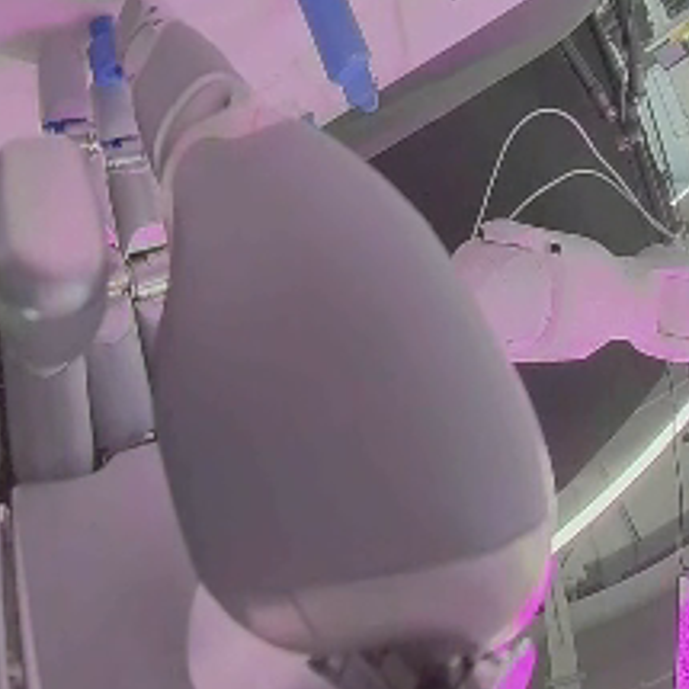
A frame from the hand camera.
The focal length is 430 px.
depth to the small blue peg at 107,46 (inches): 3.9
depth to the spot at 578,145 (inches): 28.4
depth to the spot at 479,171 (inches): 29.4
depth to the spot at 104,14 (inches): 4.0
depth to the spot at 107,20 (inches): 3.9
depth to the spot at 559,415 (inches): 45.4
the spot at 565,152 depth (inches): 28.6
